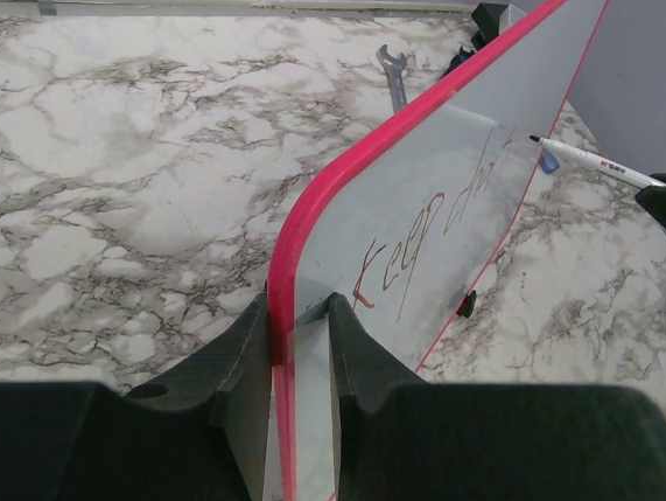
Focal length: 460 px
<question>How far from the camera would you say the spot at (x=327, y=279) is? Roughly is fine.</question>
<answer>The spot at (x=327, y=279) sits about 5 inches away.</answer>
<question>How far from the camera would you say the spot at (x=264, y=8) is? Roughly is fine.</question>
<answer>The spot at (x=264, y=8) sits about 23 inches away.</answer>
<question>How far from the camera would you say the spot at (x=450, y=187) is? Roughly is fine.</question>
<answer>The spot at (x=450, y=187) sits about 9 inches away.</answer>
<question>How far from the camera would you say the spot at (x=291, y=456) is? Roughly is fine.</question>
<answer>The spot at (x=291, y=456) sits about 7 inches away.</answer>
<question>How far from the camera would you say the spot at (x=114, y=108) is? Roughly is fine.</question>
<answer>The spot at (x=114, y=108) sits about 17 inches away.</answer>
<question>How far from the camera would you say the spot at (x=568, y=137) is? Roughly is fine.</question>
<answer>The spot at (x=568, y=137) sits about 30 inches away.</answer>
